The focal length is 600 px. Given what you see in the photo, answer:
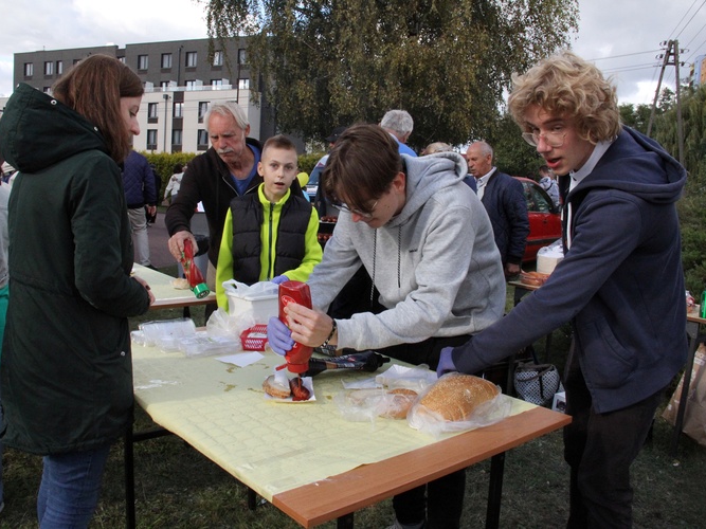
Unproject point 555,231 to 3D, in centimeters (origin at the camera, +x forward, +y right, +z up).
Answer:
(951, 320, 53)

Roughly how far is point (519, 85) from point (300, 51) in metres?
15.6

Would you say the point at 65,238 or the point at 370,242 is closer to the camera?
the point at 65,238

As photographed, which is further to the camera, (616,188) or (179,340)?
(179,340)

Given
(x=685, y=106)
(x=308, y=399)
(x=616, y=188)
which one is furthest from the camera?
(x=685, y=106)

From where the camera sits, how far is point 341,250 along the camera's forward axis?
84.0 inches

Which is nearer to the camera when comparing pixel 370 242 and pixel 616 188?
pixel 616 188

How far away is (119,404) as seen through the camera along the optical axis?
5.27ft

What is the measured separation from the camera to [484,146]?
544cm

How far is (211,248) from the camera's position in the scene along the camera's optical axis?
359 centimetres

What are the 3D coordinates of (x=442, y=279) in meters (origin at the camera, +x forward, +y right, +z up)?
(1.72, 0.26, -0.04)

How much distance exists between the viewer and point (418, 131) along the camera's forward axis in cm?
1654

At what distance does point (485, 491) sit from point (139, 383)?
6.24ft

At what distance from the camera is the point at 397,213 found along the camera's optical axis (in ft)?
6.09

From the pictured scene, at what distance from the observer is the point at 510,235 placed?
17.5ft

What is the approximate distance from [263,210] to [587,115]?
73.4 inches

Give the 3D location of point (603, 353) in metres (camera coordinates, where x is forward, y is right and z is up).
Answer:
(1.56, 0.65, -0.23)

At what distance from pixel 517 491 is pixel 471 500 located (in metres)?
0.28

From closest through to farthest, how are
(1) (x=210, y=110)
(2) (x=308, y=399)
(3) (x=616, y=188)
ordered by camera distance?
(3) (x=616, y=188)
(2) (x=308, y=399)
(1) (x=210, y=110)

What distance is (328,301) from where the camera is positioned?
216 centimetres

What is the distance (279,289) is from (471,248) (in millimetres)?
582

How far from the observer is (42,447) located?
4.98 feet

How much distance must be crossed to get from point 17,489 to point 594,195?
114 inches
